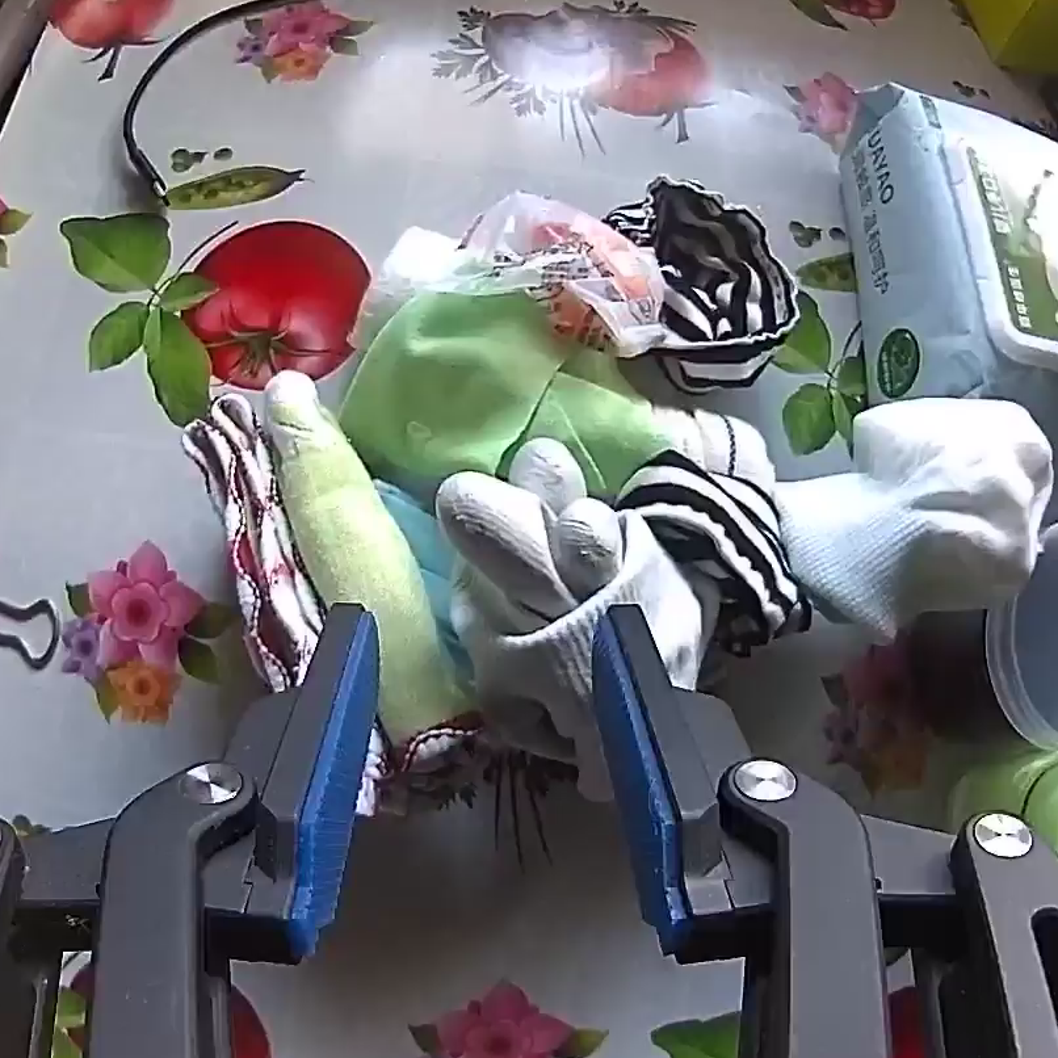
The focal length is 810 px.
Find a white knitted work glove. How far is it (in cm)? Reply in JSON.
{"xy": [551, 559], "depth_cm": 15.7}
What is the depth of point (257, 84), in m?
0.309
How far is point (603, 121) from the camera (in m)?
0.310
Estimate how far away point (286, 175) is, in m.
0.293
